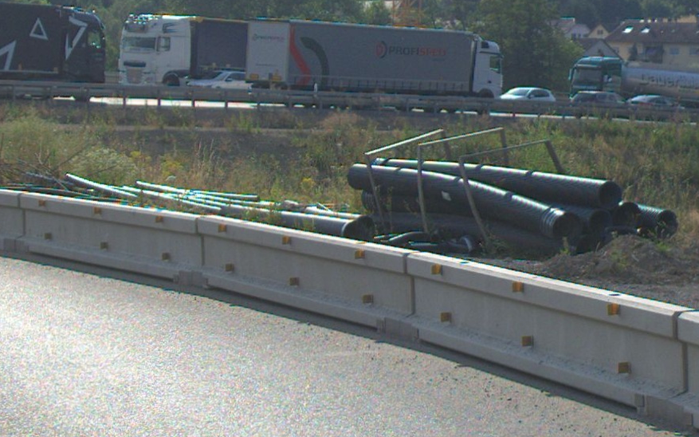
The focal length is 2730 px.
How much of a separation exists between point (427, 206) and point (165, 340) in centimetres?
2006

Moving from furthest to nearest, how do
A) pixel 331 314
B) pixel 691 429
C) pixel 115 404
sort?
pixel 331 314 → pixel 115 404 → pixel 691 429

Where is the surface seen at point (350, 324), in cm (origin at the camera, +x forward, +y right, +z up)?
(1726, 0, -66)

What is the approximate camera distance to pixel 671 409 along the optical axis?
40.5 ft

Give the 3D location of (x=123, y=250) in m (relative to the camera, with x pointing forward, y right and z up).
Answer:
(21.68, -1.79, -0.25)

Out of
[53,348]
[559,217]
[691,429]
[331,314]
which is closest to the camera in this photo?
[691,429]

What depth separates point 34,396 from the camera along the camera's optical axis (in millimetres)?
13820

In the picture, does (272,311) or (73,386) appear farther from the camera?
(272,311)

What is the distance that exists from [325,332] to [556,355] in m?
2.95

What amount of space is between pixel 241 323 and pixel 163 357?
1890 millimetres

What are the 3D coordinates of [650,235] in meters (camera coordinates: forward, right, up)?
(29.78, 3.29, -0.19)

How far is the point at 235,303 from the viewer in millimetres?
18812

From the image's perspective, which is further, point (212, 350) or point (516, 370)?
point (212, 350)

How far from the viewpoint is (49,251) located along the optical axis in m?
23.3

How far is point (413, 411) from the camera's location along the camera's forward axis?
13.0 m

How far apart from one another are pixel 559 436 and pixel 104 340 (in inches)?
196

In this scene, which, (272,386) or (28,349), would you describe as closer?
(272,386)

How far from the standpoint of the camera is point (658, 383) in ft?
42.1

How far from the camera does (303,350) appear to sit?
52.0 ft

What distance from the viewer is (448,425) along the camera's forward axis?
12575mm

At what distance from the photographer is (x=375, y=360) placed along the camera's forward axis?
602 inches

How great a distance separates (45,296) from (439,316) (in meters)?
3.92

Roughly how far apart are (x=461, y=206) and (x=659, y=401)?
22886 millimetres
